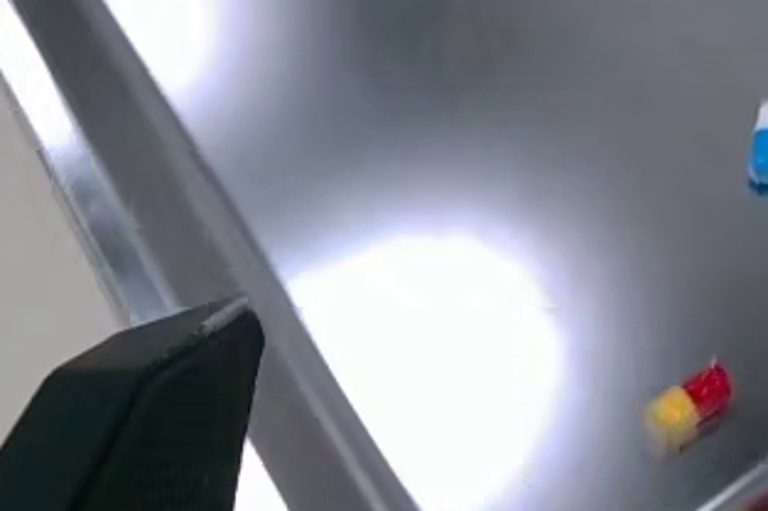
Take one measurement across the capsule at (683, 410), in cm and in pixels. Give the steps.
True span ≈ 1.9 cm
Edges: (654, 437), (724, 373)
Span in the image = √((724 − 654)² + (437 − 373)²) = 95 px
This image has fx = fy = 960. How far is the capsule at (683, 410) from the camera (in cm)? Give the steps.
Distance = focal length × true span ÷ span in the image = 960 × 1.9 ÷ 95 = 19.2 cm
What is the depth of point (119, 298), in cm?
19.0
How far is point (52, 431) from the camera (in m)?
0.068
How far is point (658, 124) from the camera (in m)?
0.226
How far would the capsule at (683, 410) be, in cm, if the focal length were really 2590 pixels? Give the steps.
Distance = focal length × true span ÷ span in the image = 2590 × 1.9 ÷ 95 = 51.8 cm
